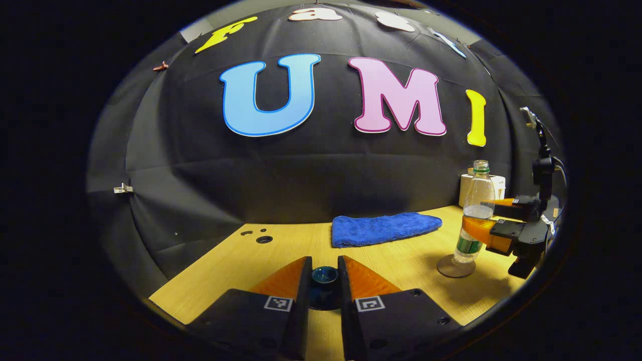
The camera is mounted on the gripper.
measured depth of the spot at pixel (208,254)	32.5 cm
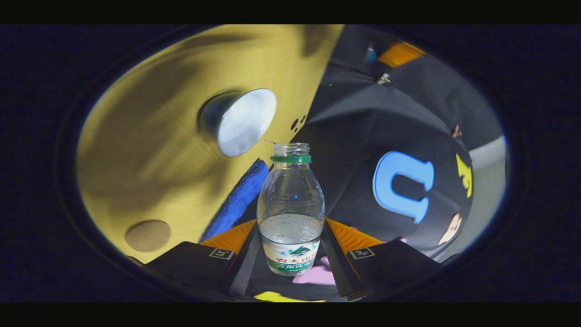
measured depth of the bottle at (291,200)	11.5 cm
